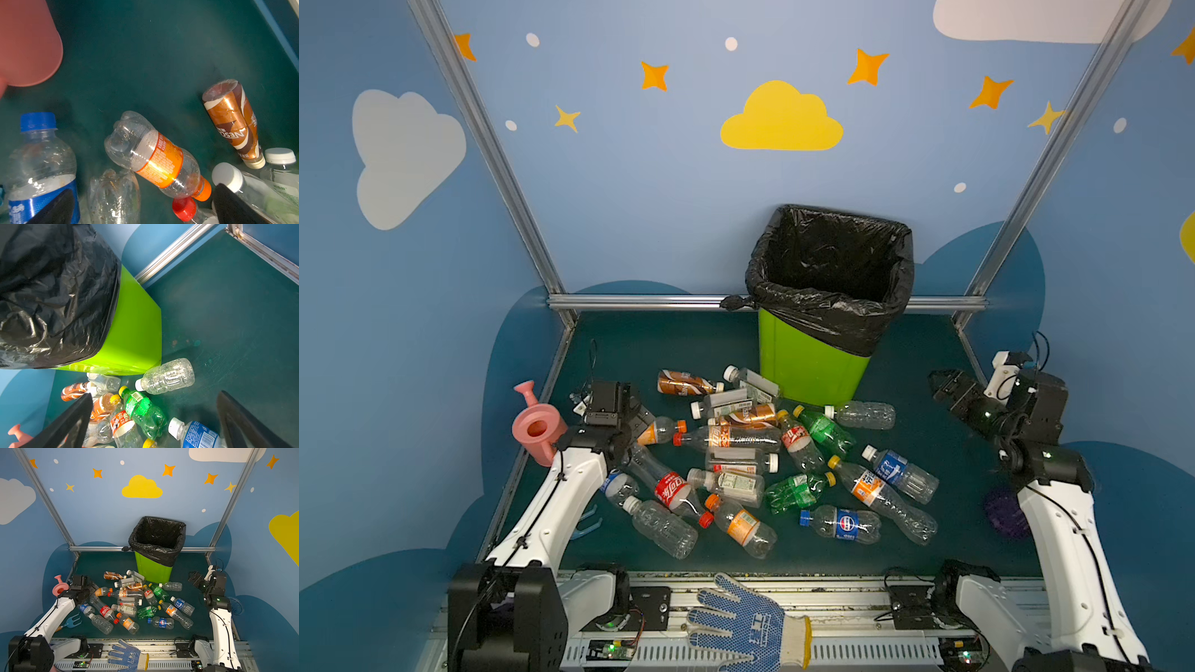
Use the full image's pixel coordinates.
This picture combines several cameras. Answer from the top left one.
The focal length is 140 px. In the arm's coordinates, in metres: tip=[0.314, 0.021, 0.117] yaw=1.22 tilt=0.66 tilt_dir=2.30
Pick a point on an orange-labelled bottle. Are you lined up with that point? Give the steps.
Orange-labelled bottle: pixel (151, 159)
Spot straight below the gripper: (117, 165)
Gap right in the image ≈ 0.036 m
Gap up in the image ≈ 0.008 m
Image right, in the arm's axes = (cos(yaw), sin(yaw)) = (cos(1.22), sin(1.22)) = (0.344, 0.939)
Image up, in the arm's axes = (-sin(yaw), cos(yaw)) = (-0.939, 0.344)
Move = gap right × image right + gap up × image up = 0.036 × (0.344, 0.939) + 0.008 × (-0.939, 0.344) = (0.005, 0.037) m
Target = tip + move = (0.314, 0.021) + (0.005, 0.037) = (0.319, 0.058) m
Distance to move = √(0.005² + 0.037²) = 0.037 m
Lined up (within 0.02 m)? 0.037 ≥ 0.02, so no
